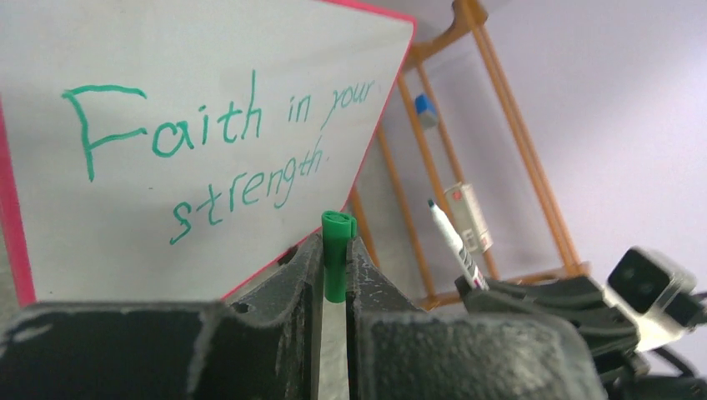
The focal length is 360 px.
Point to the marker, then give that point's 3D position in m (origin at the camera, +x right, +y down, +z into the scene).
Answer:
(451,240), at (0.061, 0.023, 0.220)

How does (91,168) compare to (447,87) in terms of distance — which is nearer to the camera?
(91,168)

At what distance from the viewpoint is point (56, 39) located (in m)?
0.136

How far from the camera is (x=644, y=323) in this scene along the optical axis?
263 millimetres

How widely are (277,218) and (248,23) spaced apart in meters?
0.212

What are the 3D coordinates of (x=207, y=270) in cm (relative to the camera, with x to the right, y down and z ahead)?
(-12.7, 6.0, 31.5)

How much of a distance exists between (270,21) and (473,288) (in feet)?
0.714

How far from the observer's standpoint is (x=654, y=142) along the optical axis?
1.881 feet

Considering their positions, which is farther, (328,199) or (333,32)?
(328,199)

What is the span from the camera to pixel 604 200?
1.993 feet

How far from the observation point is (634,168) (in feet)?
1.922

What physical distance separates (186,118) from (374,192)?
1.774 ft

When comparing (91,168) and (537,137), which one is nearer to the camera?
(91,168)

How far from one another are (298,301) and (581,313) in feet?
0.812

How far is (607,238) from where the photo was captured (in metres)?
0.600

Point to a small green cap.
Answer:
(336, 251)

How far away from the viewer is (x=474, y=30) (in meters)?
0.589

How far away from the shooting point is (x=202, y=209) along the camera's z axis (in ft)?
0.876

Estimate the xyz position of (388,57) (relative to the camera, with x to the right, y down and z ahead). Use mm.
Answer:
(42, -168, 417)
